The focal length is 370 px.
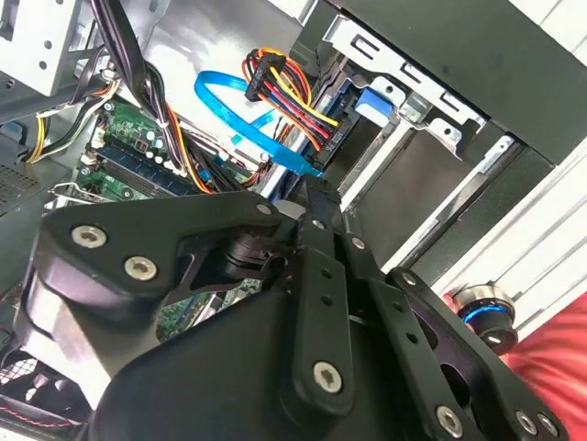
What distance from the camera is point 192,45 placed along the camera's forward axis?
309 mm

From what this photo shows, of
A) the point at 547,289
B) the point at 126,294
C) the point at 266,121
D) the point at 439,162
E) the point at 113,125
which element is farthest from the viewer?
the point at 547,289

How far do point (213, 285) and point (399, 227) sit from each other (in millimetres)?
178

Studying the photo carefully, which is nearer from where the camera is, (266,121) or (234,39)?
(266,121)

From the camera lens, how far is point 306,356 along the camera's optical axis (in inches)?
2.52

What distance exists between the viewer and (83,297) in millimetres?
65

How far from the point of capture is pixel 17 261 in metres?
0.351

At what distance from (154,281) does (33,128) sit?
1.201ft

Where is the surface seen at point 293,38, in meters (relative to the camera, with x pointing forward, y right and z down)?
(0.303, 0.002, -0.151)

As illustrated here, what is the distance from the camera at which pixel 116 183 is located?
35.7 cm

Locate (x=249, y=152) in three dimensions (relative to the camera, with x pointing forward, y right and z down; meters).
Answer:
(0.323, -0.038, -0.059)

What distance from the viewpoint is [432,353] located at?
82 mm

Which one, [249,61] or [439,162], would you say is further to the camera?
[439,162]

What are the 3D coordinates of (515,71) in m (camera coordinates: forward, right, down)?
(0.149, 0.093, -0.061)

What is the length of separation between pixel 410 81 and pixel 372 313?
0.110m

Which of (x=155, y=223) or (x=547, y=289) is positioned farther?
(x=547, y=289)

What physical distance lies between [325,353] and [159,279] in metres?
0.034

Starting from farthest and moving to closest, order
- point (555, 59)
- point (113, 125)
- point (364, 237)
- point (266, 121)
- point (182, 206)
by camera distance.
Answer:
point (113, 125)
point (364, 237)
point (266, 121)
point (555, 59)
point (182, 206)

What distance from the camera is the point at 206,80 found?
0.622 feet

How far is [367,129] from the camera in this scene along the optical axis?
18.3 cm

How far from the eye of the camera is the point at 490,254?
39.8 cm

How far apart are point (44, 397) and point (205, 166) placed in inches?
9.94

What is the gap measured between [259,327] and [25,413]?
13.72 inches
